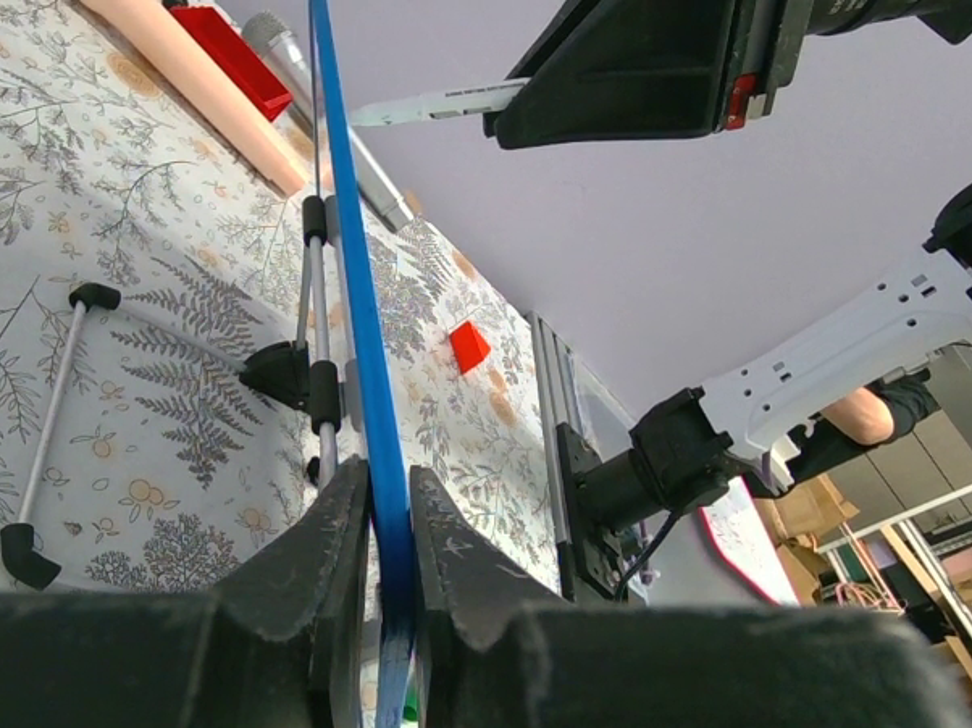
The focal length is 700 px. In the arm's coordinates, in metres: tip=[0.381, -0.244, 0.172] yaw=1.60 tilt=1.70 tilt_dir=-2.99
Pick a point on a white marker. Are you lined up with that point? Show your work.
White marker: at (435, 105)
Where the gripper would land, going straight down: (49, 726)
Gap right in the picture ~ -0.008 m (measured parallel to the ground, though from here the point appears right of the landing spot)
Gap up in the picture ~ 0.164 m
Picture right, in the arm's axes = (cos(yaw), sin(yaw)) = (cos(1.60), sin(1.60)) = (-0.029, 1.000)
Picture up, in the arm's axes = (-sin(yaw), cos(yaw)) = (-1.000, -0.029)
Move = gap right * picture right + gap up * picture up = -0.008 * (-0.029, 1.000) + 0.164 * (-1.000, -0.029) = (-0.164, -0.013) m
Target = tip + move = (0.381, -0.244) + (-0.164, -0.013) = (0.217, -0.257) m
Distance to move = sqrt((-0.164)**2 + (-0.013)**2) = 0.165 m
Lined up (within 0.02 m)? 0.165 >= 0.02, so no
